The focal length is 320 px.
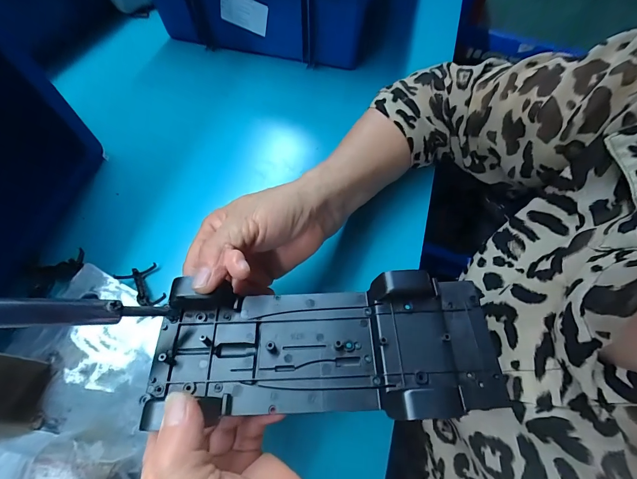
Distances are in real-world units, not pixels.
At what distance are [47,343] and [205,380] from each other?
186 mm

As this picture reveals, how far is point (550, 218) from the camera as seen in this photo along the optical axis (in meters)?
0.242

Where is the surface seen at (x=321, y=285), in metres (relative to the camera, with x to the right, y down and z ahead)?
(0.003, 0.043, 0.301)

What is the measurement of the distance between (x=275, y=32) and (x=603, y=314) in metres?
0.451

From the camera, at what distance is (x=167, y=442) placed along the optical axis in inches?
5.58

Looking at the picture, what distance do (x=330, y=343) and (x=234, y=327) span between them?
0.199 feet

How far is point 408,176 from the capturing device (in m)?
0.339

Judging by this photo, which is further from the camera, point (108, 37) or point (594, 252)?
point (108, 37)

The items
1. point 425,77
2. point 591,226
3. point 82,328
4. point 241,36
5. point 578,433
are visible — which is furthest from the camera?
point 241,36

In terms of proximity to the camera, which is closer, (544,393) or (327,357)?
(327,357)

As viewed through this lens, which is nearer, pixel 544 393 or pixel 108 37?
pixel 544 393

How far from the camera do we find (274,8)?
0.392 m

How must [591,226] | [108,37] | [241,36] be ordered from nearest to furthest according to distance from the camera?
[591,226] → [241,36] → [108,37]

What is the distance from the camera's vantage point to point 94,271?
0.300 meters

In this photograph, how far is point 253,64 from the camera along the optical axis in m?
0.477

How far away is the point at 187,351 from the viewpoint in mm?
193

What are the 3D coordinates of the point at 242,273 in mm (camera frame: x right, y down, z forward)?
(-44, 20, 188)

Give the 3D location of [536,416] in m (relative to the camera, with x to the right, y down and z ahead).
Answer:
(0.142, 0.115, 0.210)

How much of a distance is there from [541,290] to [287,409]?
0.607 feet

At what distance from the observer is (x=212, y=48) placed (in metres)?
0.462

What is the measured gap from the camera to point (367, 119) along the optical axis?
29.8 centimetres

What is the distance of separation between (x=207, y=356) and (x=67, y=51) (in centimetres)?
58.6

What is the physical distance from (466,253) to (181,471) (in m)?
0.624
